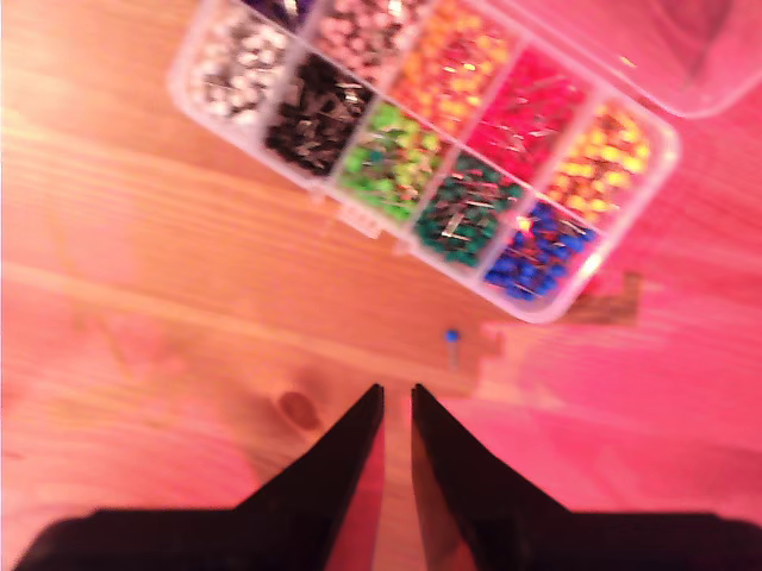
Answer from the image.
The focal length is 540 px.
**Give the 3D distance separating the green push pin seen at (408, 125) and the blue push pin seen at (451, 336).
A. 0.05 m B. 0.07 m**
B.

